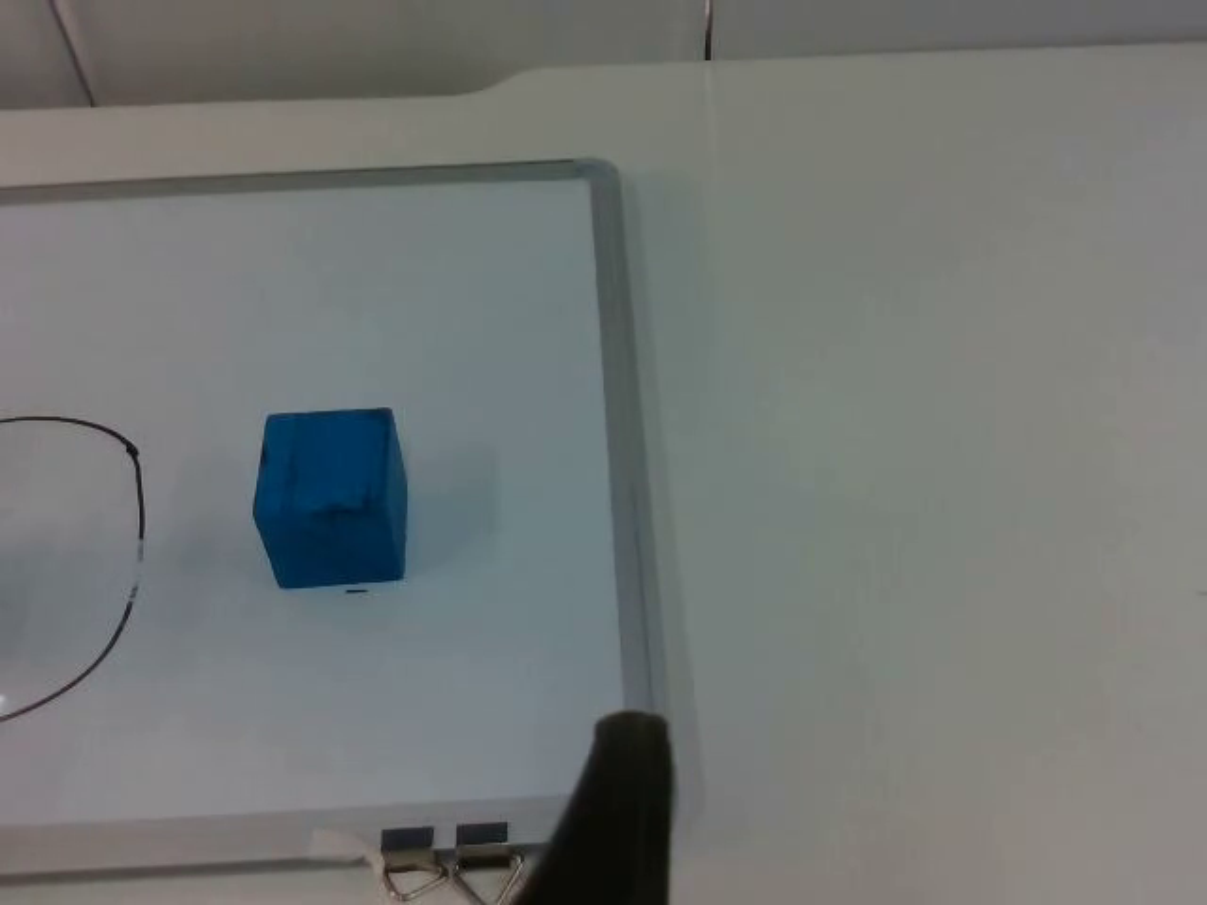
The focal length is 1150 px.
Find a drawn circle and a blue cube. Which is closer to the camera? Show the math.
Drawn circle: pixel (72, 510), depth ≈ 48.4 cm
Blue cube: pixel (329, 510), depth ≈ 41.6 cm
Depths: 41.6 < 48.4
Closer: blue cube
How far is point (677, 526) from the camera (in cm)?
47.4
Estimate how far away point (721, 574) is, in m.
0.46
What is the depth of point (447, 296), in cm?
56.6
